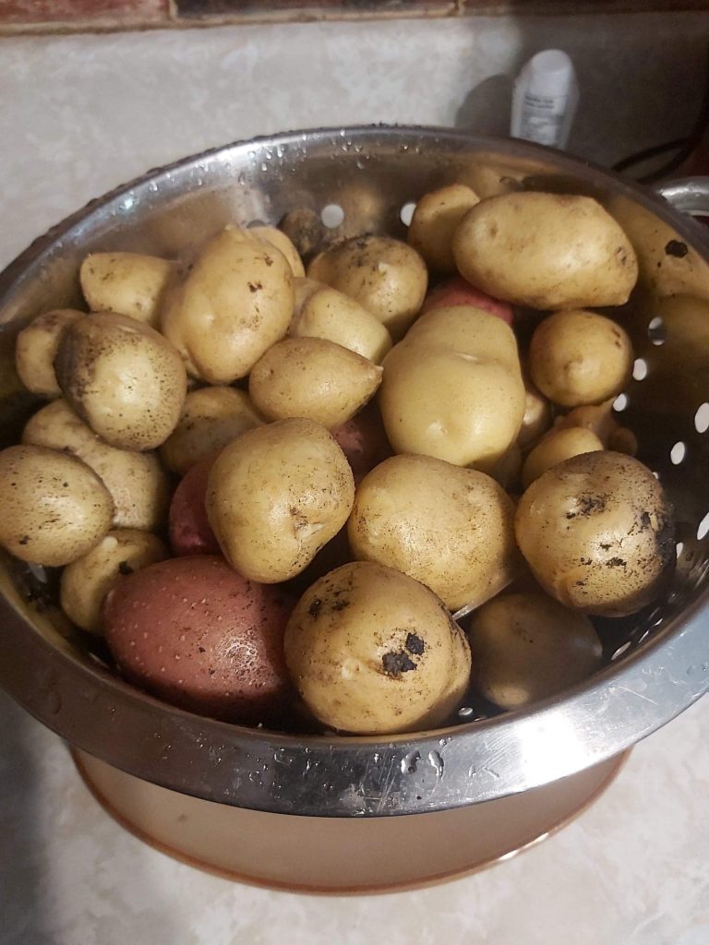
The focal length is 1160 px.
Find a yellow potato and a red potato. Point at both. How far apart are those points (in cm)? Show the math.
Yellow potato: at (376, 652), depth: about 41.1 cm
Red potato: at (201, 639), depth: about 44.6 cm
Difference in the image plane: about 6.6 cm
Depth difference = 44.6 - 41.1 = 3.5 cm
Total distance = sqrt(difference in the image plane^2 + depth difference^2) = sqrt(6.6^2 + 3.5^2) = 7.5 cm
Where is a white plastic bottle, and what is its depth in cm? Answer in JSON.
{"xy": [545, 100], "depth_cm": 67.4}
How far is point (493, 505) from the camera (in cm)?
47.5
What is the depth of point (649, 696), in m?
0.399
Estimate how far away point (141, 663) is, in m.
0.447
